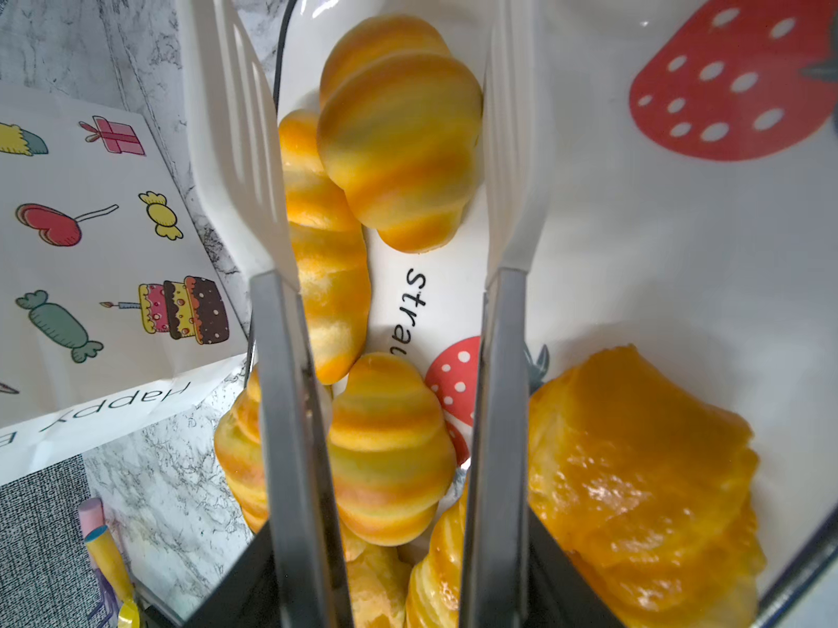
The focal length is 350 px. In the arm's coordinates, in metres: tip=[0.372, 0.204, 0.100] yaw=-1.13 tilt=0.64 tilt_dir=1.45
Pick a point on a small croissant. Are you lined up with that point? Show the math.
Small croissant: pixel (398, 135)
Going straight down, the gripper lands at: (498, 392)
Error right in the image ≈ -0.025 m
Error up in the image ≈ 0.100 m
Image right, in the arm's axes = (cos(yaw), sin(yaw)) = (cos(-1.13), sin(-1.13)) = (0.427, -0.904)
Image up, in the arm's axes = (-sin(yaw), cos(yaw)) = (0.904, 0.427)
Move = error right * image right + error up * image up = -0.025 * (0.427, -0.904) + 0.100 * (0.904, 0.427) = (0.080, 0.065) m
New position = tip + move = (0.372, 0.204) + (0.080, 0.065) = (0.452, 0.269) m
Distance to move = sqrt(0.080^2 + 0.065^2) = 0.103 m
Lined up (within 0.02 m)? 0.103 >= 0.02, so no
